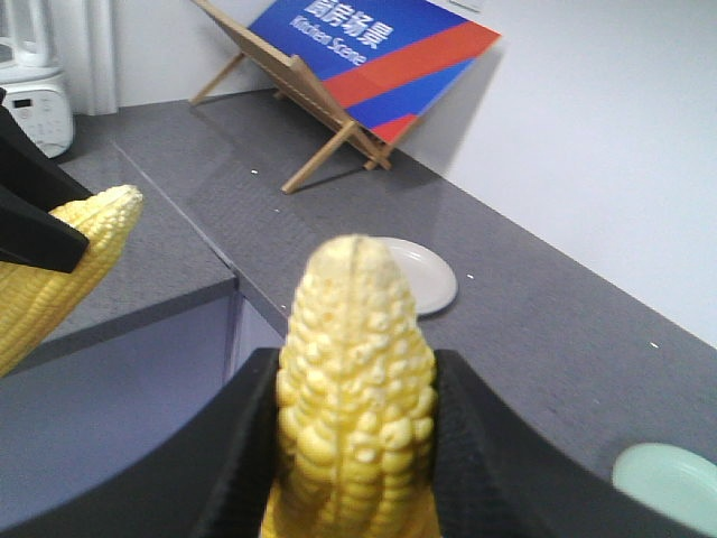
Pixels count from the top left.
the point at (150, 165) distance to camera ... 1104mm
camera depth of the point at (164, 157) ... 1136mm
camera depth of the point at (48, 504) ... 920mm
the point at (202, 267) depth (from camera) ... 890mm
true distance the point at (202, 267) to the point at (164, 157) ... 359mm
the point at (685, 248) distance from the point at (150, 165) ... 984mm
